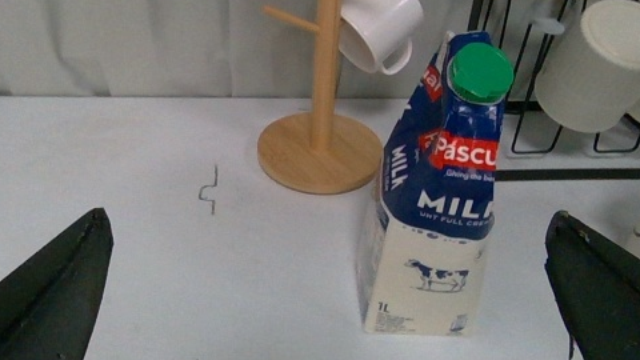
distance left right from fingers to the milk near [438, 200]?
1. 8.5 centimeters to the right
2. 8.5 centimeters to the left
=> 1. 8.5 centimeters to the right
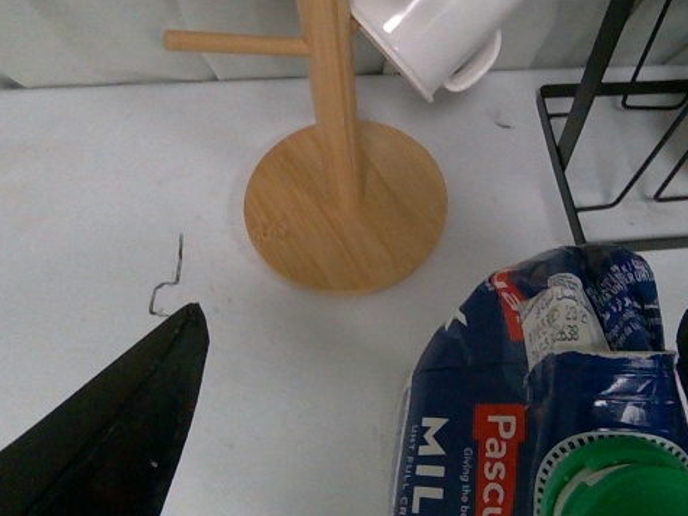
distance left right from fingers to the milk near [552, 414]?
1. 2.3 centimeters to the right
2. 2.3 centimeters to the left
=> 1. 2.3 centimeters to the right
